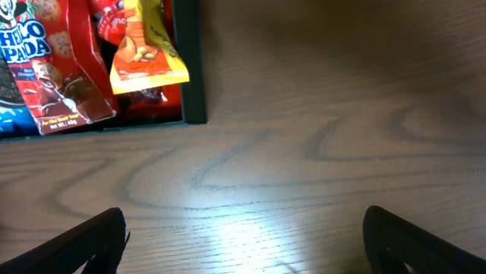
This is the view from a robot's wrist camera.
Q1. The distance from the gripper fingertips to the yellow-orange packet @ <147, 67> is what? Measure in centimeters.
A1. 15.3

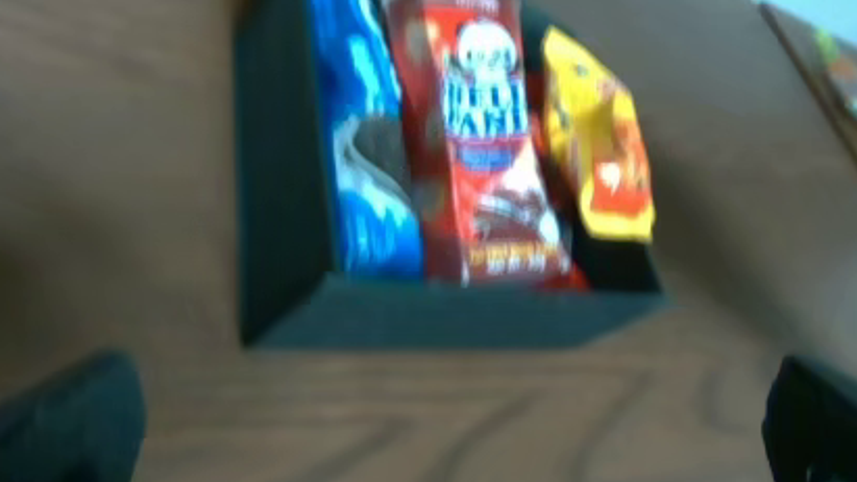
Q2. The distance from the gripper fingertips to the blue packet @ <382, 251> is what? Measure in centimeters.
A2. 16.5

